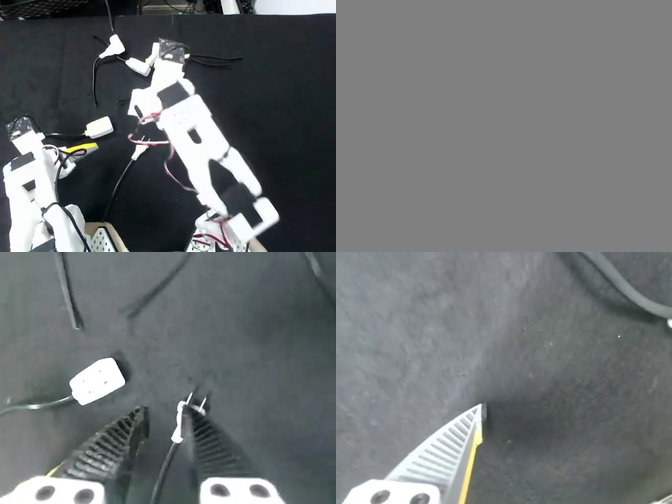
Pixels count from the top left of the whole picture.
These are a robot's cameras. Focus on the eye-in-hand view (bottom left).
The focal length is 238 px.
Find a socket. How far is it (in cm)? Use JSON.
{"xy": [97, 380], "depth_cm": 23.3}
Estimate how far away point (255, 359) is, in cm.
19.9
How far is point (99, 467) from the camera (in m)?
0.086
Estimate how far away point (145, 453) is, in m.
0.249
